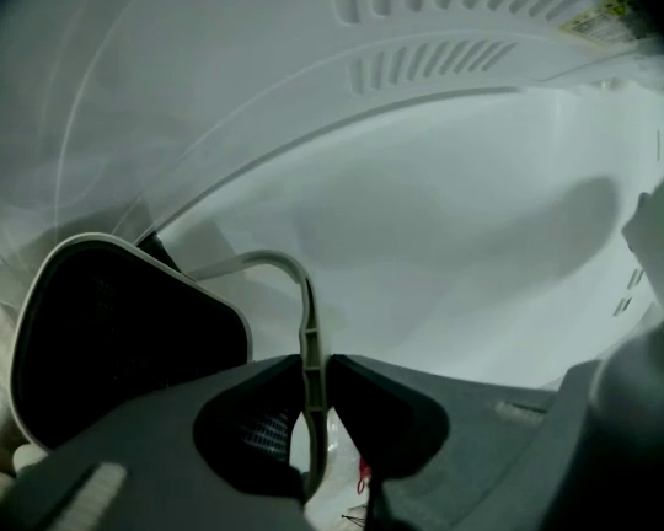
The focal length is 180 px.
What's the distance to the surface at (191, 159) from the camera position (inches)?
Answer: 7.3
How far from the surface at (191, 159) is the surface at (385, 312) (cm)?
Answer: 38.1
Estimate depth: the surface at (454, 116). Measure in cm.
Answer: 16.1
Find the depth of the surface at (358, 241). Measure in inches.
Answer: 10.0
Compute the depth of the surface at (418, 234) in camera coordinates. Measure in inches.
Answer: 9.4
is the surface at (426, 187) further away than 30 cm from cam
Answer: No
